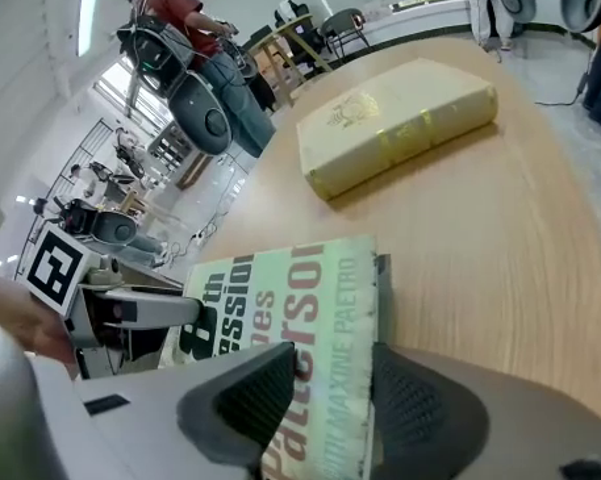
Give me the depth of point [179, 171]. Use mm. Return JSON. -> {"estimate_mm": 3566}
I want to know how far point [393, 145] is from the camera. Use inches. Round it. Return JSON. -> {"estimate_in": 7}
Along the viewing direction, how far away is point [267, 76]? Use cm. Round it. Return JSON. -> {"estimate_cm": 266}
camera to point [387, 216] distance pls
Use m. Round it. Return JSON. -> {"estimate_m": 0.17}
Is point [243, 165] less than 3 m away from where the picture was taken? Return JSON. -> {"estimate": true}
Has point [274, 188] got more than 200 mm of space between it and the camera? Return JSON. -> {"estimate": true}
